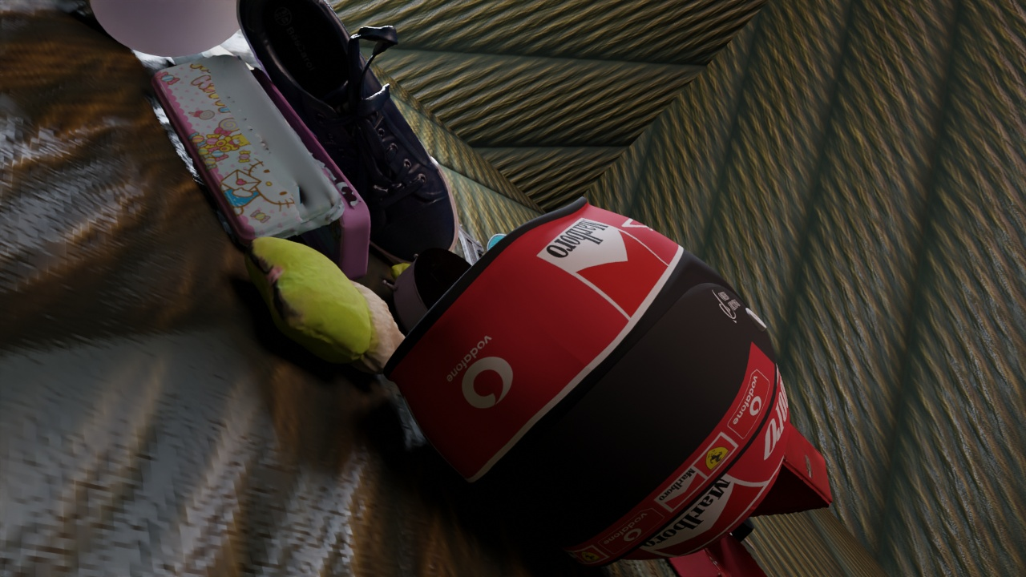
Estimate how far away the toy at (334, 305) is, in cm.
44.5
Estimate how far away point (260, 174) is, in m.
0.506
